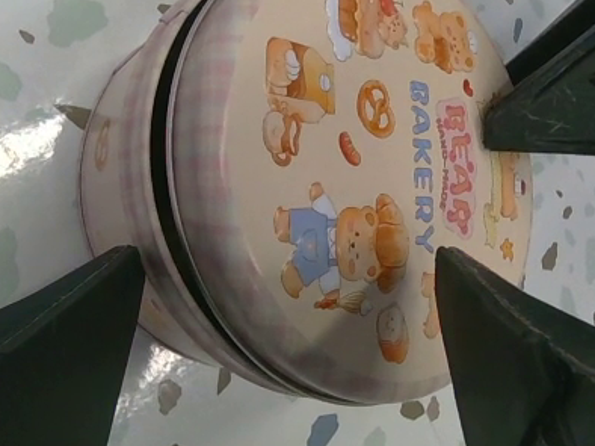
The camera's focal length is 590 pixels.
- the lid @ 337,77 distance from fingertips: 0.048m.
